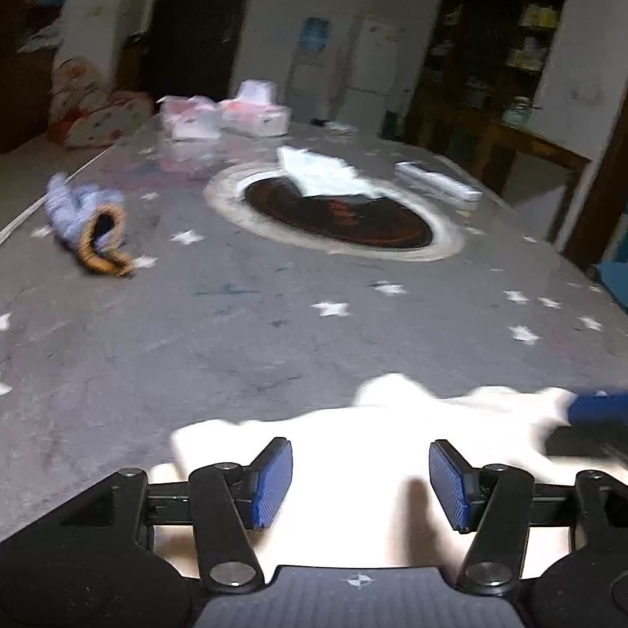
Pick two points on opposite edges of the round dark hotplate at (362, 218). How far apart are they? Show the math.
True size ≈ 23.0 cm
Edges: (244, 196), (432, 232)
Size in pixels = √((432 − 244)² + (232 − 196)²) = 191 px
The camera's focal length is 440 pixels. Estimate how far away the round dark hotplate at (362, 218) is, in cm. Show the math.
Distance = focal length × true size ÷ size in pixels = 440 × 23.0 ÷ 191 = 53.0 cm
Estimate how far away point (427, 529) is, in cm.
16.8
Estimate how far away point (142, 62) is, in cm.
326.2
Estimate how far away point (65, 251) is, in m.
0.29
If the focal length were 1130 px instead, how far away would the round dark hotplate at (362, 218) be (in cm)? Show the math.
Distance = focal length × true size ÷ size in pixels = 1130 × 23.0 ÷ 191 = 136.1 cm
